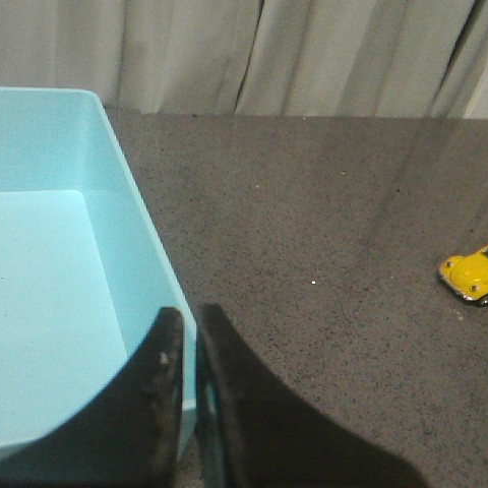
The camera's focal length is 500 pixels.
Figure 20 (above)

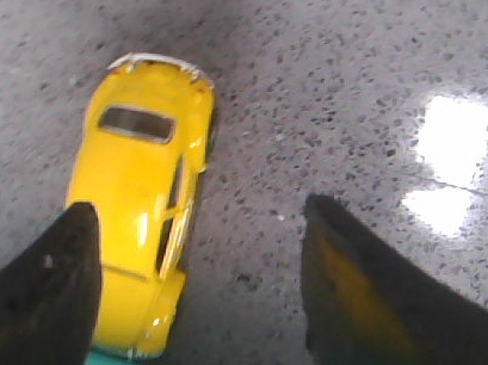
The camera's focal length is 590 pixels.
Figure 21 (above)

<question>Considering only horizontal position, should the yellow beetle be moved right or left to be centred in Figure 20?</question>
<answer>Left</answer>
